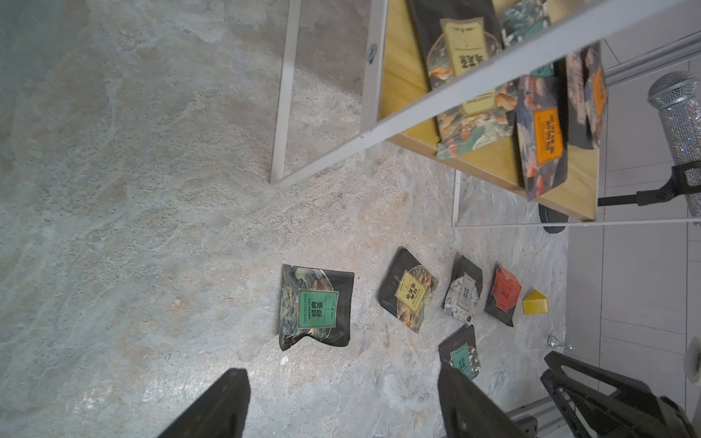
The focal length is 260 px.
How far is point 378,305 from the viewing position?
0.31 m

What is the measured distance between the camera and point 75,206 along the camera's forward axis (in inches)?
6.92

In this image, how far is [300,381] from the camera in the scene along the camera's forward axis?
0.835 feet

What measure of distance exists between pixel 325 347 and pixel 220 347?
0.346ft

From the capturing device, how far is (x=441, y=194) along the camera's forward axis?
1.249 feet

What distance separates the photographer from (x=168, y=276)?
0.661 ft

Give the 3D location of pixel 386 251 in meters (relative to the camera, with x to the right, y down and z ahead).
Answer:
(0.044, 0.040, 0.322)

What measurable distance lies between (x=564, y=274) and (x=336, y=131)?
2.086 ft

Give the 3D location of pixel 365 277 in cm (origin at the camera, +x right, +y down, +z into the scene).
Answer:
(1.7, 6.7, 30.4)

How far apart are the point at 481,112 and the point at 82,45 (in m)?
0.27

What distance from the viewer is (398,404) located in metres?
0.32

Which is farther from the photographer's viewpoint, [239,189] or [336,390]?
[336,390]

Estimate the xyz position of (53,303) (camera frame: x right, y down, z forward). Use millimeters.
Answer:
(-202, 53, 166)

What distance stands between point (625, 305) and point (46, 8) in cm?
94.6

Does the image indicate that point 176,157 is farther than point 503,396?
No

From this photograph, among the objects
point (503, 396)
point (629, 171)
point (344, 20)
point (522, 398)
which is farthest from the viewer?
point (629, 171)

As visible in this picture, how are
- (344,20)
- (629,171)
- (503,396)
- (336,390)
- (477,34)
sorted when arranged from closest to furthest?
(477,34) < (336,390) < (344,20) < (503,396) < (629,171)

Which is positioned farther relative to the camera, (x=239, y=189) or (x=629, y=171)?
(x=629, y=171)

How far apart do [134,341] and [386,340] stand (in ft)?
0.83

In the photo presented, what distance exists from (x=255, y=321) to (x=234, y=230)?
82mm

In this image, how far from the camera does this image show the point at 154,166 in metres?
0.20

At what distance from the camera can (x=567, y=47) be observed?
0.07 meters

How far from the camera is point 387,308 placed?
31.3 centimetres
